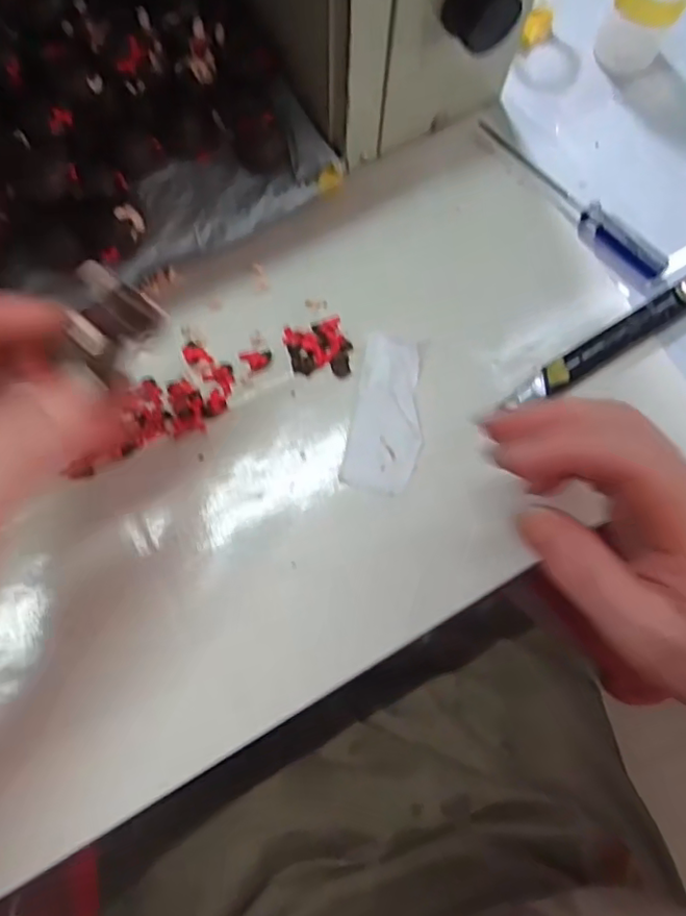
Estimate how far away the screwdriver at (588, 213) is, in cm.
33.7
